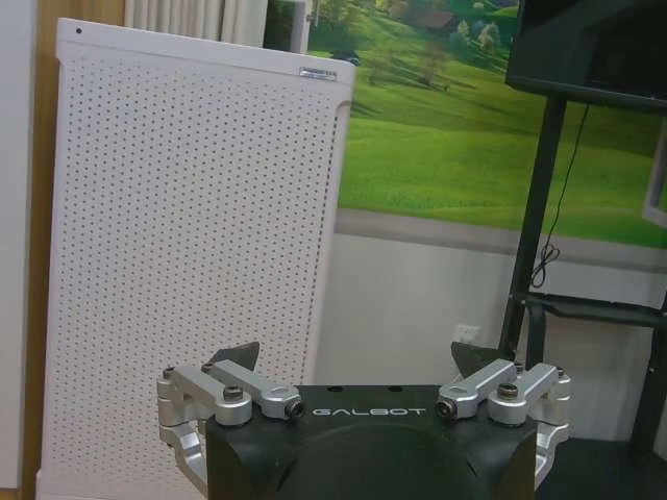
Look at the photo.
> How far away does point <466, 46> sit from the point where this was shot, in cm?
Approximately 126.8 centimeters.
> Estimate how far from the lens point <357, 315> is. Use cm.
Roughly 138.9 centimeters.
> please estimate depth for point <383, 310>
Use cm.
The depth is 138.9 centimeters.
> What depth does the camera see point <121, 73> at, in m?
That's 0.762 meters.
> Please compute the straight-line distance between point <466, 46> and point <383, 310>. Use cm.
About 88.1 centimeters.
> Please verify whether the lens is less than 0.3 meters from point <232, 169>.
no
